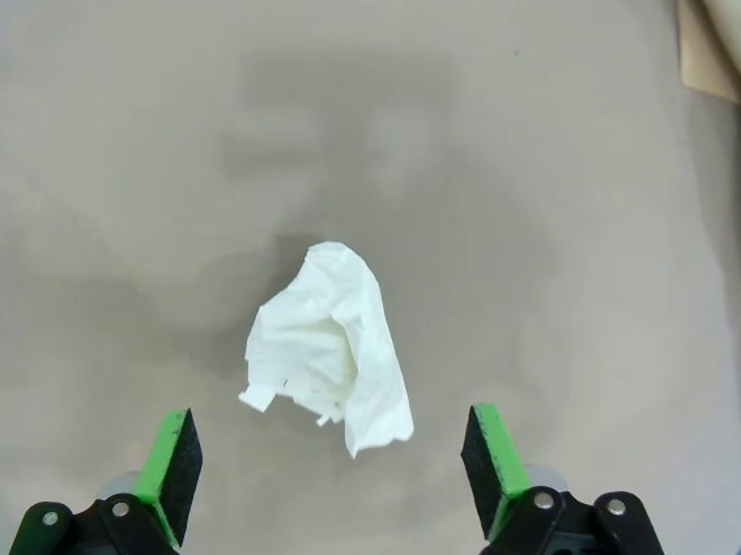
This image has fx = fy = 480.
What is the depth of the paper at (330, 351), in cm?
17.4
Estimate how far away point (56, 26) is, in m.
0.15
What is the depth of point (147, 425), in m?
0.20
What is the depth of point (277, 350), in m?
0.16
